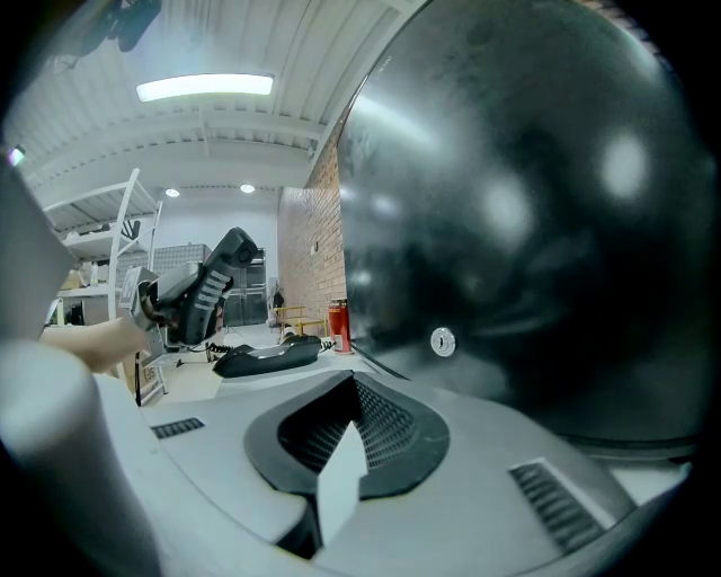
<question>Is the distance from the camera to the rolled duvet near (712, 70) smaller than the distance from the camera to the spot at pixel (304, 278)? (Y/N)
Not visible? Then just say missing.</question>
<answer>missing</answer>
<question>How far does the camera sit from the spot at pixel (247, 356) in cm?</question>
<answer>23.1 centimetres.</answer>
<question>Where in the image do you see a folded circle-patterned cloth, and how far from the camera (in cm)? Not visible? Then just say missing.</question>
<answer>missing</answer>
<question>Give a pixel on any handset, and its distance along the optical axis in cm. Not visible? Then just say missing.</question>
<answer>(204, 287), 17.9 centimetres</answer>
